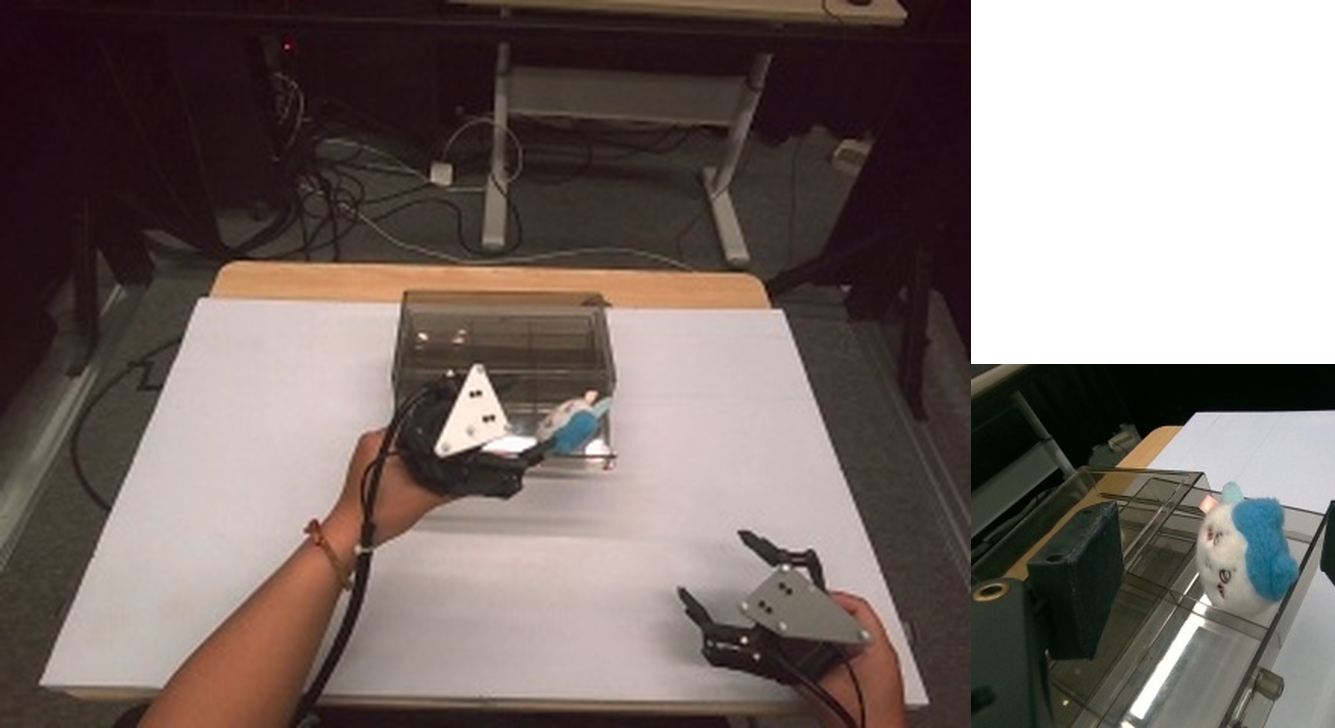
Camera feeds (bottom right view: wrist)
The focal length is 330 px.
nearest pick (the blue-and-white plush toy at pixel (1244, 555), point (1070, 394)): The blue-and-white plush toy at pixel (1244, 555)
point (1265, 488) depth beyond point (1179, 477): 0.111 m
estimated depth of point (1152, 543): 0.202 m
point (1152, 543) to the blue-and-white plush toy at pixel (1244, 555) dist: 0.064 m
point (1312, 473) distance from lens: 0.328 m
point (1047, 584)/point (998, 517) closer to camera: Point (1047, 584)
